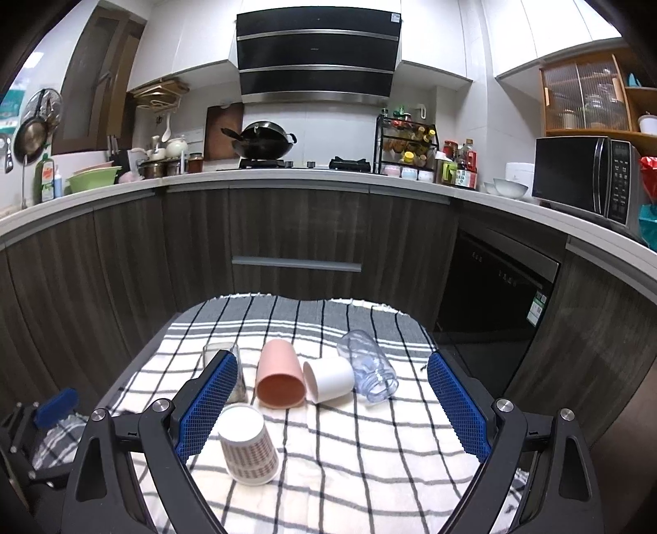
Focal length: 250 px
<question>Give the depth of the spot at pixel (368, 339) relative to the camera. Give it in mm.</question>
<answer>418 mm</answer>
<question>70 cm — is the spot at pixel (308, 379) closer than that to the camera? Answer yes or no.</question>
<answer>Yes</answer>
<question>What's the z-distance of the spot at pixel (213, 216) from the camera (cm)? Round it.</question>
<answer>101 cm</answer>
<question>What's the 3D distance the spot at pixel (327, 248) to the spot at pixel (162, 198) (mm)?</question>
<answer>845 mm</answer>
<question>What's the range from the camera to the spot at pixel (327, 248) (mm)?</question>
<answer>1071 mm</answer>
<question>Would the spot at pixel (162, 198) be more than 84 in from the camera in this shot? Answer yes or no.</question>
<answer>No</answer>
